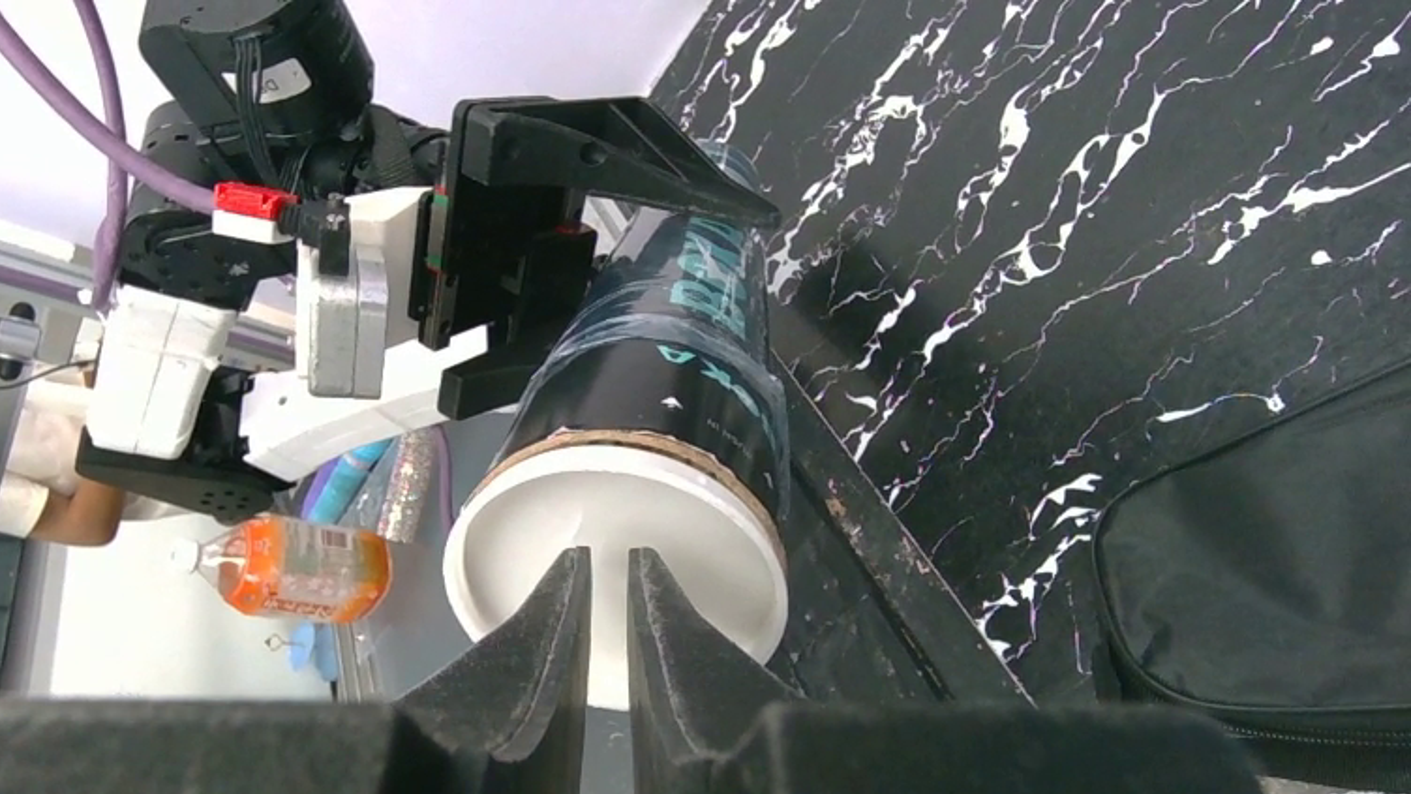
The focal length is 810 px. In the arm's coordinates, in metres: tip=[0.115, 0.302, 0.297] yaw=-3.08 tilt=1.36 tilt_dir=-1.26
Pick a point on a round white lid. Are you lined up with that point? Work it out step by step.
Round white lid: at (606, 498)
Where the gripper would land if lowered vertically: (1125, 678)
Gap right in the picture ≈ 0.004 m
Gap up in the picture ≈ 0.012 m
Picture right, in the arm's axes = (cos(yaw), sin(yaw)) = (cos(-3.08), sin(-3.08)) = (-0.998, -0.062)
Picture up, in the arm's axes = (-sin(yaw), cos(yaw)) = (0.062, -0.998)
Move = gap right · picture right + gap up · picture up = 0.004 · (-0.998, -0.062) + 0.012 · (0.062, -0.998) = (-0.003, -0.012) m
Goal = tip + move = (0.115, 0.302) + (-0.003, -0.012) = (0.112, 0.290) m
Length of the move = √((-0.003)² + (-0.012)²) = 0.012 m
Lined up (within 0.02 m)? 0.012 < 0.02, so yes
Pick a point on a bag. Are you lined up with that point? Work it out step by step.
Bag: at (1254, 545)
Where the gripper would land if lowered vertically: (1125, 678)
Gap right in the picture ≈ 0.049 m
Gap up in the picture ≈ 0.044 m
Picture right, in the arm's axes = (cos(yaw), sin(yaw)) = (cos(-3.08), sin(-3.08)) = (-0.998, -0.062)
Picture up, in the arm's axes = (-sin(yaw), cos(yaw)) = (0.062, -0.998)
Move = gap right · picture right + gap up · picture up = 0.049 · (-0.998, -0.062) + 0.044 · (0.062, -0.998) = (-0.046, -0.047) m
Goal = tip + move = (0.115, 0.302) + (-0.046, -0.047) = (0.069, 0.255) m
Length of the move = √((-0.046)² + (-0.047)²) = 0.066 m
Lined up (within 0.02 m)? 0.066 ≥ 0.02, so no
